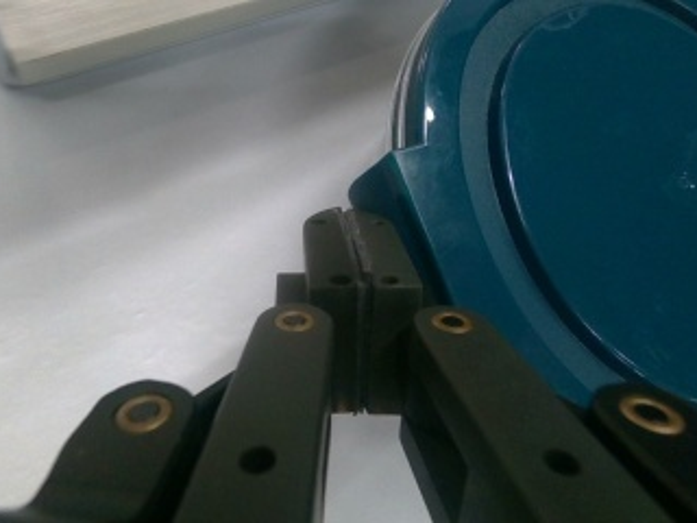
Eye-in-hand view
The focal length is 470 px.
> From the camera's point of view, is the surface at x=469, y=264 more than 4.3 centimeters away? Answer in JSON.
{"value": true}
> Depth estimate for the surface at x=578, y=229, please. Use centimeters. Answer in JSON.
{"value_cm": 10.6}
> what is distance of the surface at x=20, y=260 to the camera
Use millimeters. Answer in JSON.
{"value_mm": 123}
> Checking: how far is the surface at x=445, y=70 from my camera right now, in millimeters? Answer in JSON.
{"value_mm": 109}
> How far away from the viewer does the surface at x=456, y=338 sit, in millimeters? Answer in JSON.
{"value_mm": 74}
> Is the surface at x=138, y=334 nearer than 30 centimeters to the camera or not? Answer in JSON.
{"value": true}
